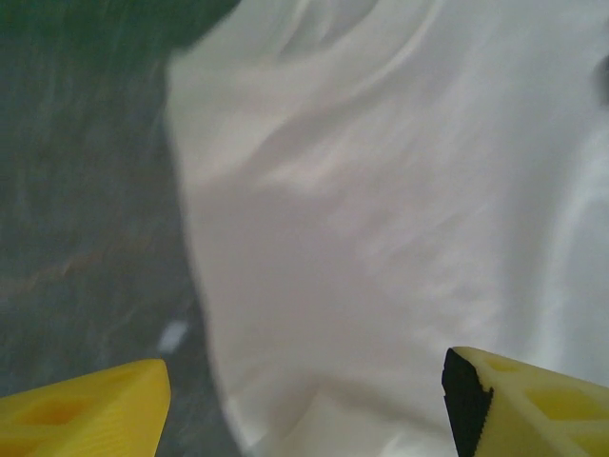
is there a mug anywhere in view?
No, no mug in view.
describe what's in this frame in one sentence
A blurry close-up of a wrinkled white cloth on a dark grey surface, with two yellow gripper fingers at the bottom corners.
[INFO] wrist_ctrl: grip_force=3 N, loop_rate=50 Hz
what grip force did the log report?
3 N
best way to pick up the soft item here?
Pinch a fold or edge, then lift slowly.
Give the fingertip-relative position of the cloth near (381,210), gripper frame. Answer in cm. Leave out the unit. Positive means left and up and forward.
[-3.6, +0.2, +9.7]
